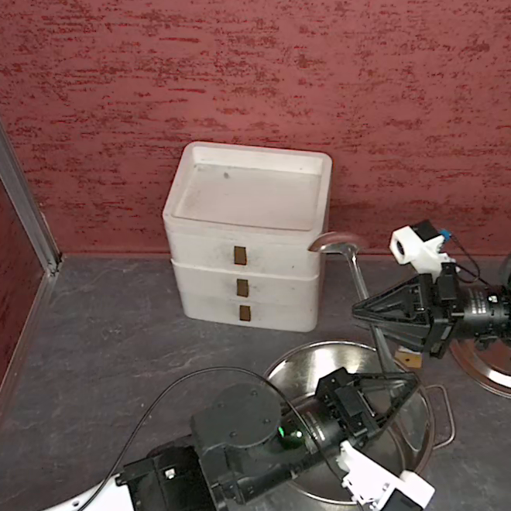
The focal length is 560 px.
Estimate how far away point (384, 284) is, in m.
1.20
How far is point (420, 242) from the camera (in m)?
0.62
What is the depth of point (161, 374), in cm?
104.4
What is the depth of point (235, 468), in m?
0.45
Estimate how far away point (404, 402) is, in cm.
53.6
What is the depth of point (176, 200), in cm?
97.5
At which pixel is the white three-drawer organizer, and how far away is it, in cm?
(243, 224), 93.6 cm
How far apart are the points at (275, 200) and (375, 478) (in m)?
0.61
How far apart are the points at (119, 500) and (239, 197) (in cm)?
64.5
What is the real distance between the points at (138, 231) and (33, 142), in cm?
27.1
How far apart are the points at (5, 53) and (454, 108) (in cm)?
76.6
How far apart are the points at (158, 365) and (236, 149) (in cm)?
42.8
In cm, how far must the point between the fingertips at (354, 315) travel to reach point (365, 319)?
1.7
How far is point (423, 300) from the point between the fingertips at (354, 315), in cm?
7.3
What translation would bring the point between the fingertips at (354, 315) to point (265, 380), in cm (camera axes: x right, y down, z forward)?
-8.9, 5.7, -8.6
